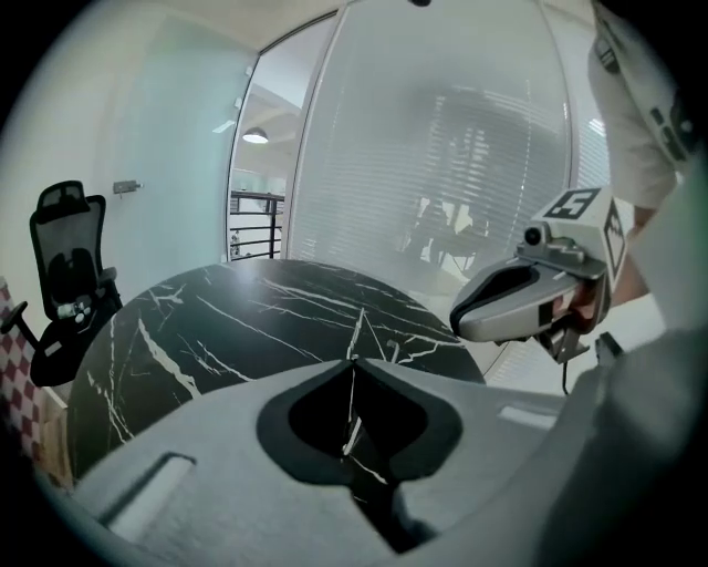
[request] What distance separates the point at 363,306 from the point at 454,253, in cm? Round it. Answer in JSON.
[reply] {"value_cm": 36}
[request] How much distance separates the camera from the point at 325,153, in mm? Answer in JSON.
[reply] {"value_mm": 625}
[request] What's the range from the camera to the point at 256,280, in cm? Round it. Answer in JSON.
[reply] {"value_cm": 43}
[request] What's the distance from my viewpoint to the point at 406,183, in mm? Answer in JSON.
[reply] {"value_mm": 525}
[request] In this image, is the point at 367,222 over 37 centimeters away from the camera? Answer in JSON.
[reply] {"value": true}
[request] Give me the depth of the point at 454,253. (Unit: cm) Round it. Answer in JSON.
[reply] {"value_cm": 51}
